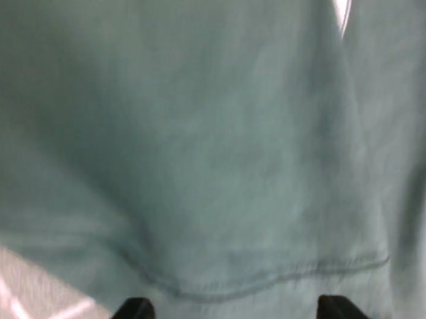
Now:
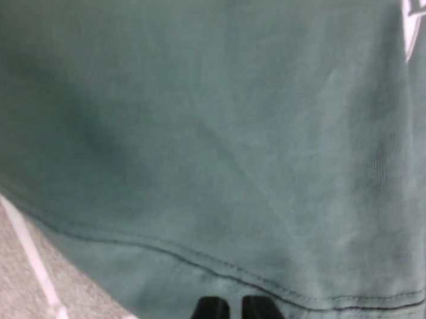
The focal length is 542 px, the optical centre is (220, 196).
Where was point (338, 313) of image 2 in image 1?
[296, 280]
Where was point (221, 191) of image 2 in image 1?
[158, 177]
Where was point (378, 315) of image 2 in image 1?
[340, 278]
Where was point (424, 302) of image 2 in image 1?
[388, 261]
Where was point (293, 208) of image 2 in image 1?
[237, 186]
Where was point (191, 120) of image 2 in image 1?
[115, 112]
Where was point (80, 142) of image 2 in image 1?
[2, 145]
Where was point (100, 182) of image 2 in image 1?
[30, 182]
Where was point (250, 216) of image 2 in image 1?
[191, 199]
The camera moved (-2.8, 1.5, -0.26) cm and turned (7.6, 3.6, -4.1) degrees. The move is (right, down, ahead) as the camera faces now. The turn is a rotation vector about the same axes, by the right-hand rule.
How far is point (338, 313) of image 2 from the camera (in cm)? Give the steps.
Same point in image 1: (296, 280)
Lens distortion: small
Corrected for the turn = (296, 280) rotated by (-7.6, -3.6, 4.1) degrees = (254, 359)
Parallax in x = 254 − 338 = -84 px
Pixels from centre = 254 − 220 = 34 px
Depth = (focal length × move right − pixels from centre × move ahead) ÷ parallax = (542 × (-2.8) − 34 × (-0.26)) ÷ (-84) = (-1517.6 − (-8.84)) ÷ (-84) = -1508.76 ÷ (-84) = 18.0 cm
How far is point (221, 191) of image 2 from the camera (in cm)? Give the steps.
Same point in image 1: (158, 177)
Lens distortion: small
Corrected for the turn = (158, 177) rotated by (-7.6, -3.6, 4.1) degrees = (122, 244)
Parallax in x = 122 − 221 = -99 px
Pixels from centre = 122 − 220 = -98 px
Depth = (focal length × move right − pixels from centre × move ahead) ÷ parallax = (542 × (-2.8) − (-98) × (-0.26)) ÷ (-99) = (-1517.6 − 25.48) ÷ (-99) = -1543.08 ÷ (-99) = 15.6 cm
